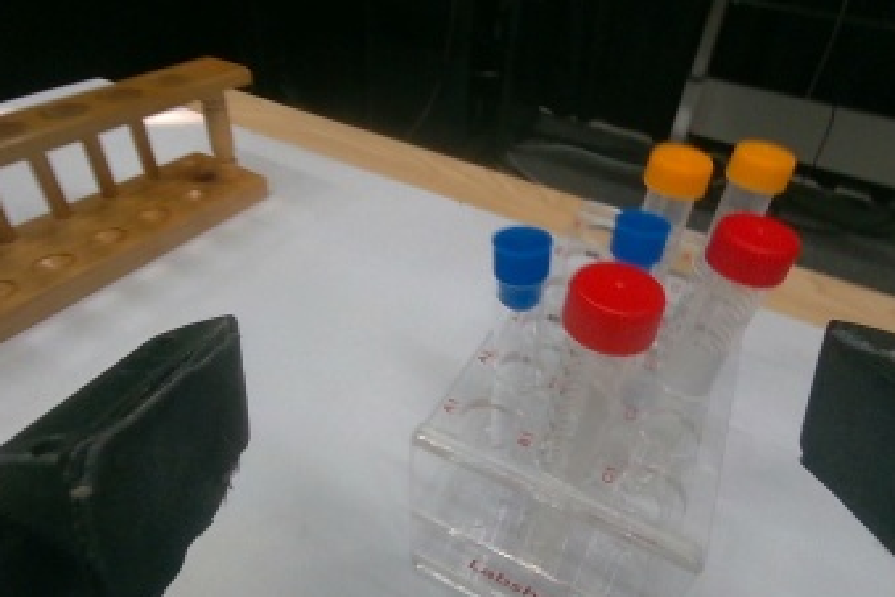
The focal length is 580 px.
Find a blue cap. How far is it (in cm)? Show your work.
Location: (640, 231)
Opposite edges: (613, 230), (664, 245)
Apparent span = √((664 − 613)² + (245 − 230)²) = 53 px
Physical span ≈ 1.5 cm
Depth = focal length × physical span ÷ apparent span = 580 × 1.5 ÷ 53 = 16.4 cm
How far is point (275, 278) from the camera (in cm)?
32.4
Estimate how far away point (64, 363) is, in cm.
26.4
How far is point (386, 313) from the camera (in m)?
0.307
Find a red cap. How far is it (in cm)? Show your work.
Location: (613, 299)
Opposite edges: (569, 295), (658, 322)
Apparent span = √((658 − 569)² + (322 − 295)²) = 93 px
Physical span ≈ 1.9 cm
Depth = focal length × physical span ÷ apparent span = 580 × 1.9 ÷ 93 = 11.8 cm
